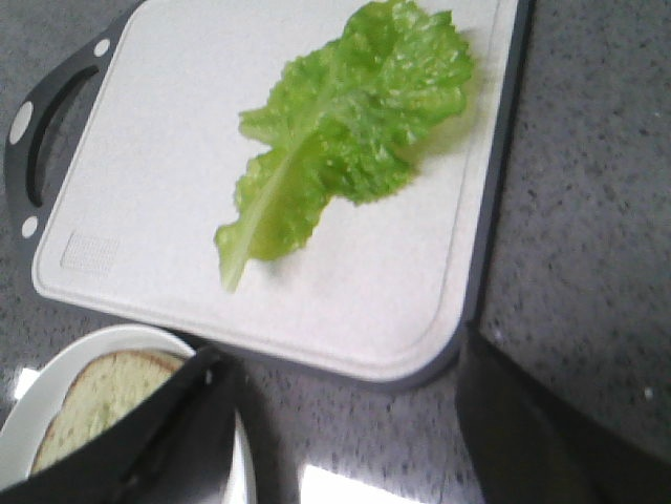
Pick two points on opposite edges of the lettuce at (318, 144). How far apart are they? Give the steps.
True span ≈ 13.8 cm
Edge pixels: (237, 206), (460, 38)
Apparent span = √((460 - 237)² + (206 - 38)²) = 279 px
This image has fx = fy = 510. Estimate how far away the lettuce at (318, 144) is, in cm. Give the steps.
Depth = focal length · true span / apparent span = 510 · 13.8 / 279 = 25.2 cm
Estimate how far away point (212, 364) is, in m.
0.102
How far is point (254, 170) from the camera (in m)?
0.282
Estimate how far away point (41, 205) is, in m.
0.386
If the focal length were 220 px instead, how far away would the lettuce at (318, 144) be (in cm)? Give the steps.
Depth = focal length · true span / apparent span = 220 · 13.8 / 279 = 10.9 cm
